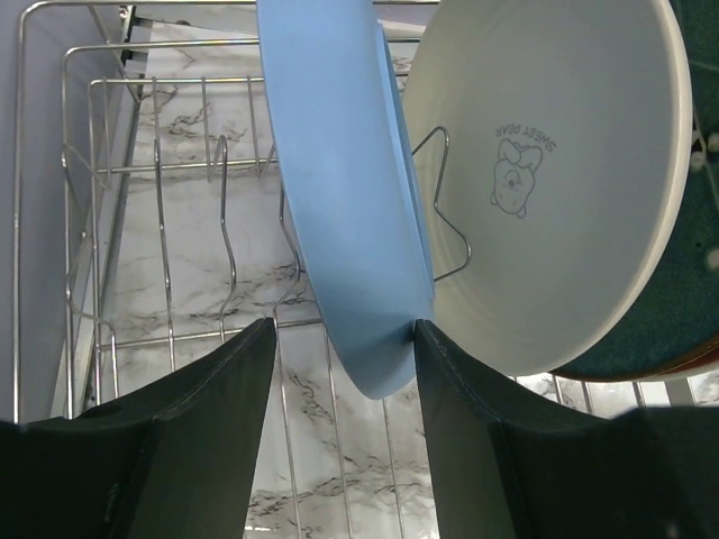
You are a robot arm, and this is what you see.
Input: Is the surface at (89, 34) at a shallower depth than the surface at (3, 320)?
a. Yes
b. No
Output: b
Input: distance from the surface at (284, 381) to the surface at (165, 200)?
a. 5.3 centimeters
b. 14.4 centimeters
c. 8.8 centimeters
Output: b
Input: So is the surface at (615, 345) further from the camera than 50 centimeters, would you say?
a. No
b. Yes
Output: a
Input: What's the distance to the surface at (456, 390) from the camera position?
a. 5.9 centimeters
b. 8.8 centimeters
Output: b
